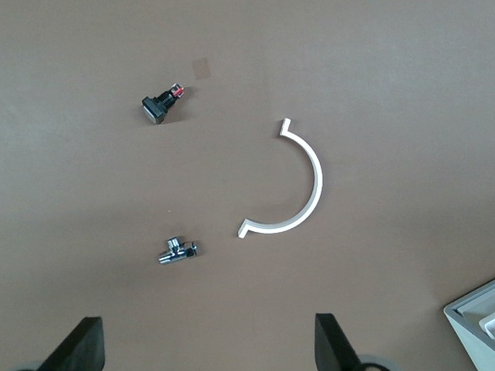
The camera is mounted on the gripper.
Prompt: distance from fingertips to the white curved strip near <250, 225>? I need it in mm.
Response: 391

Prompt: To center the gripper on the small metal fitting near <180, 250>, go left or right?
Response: left

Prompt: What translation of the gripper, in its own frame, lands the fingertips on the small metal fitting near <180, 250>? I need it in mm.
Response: left: 73, down: 70 and forward: 387

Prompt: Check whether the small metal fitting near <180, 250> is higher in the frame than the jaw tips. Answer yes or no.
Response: Yes.

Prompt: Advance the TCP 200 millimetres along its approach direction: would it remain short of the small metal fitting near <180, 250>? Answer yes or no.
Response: Yes.

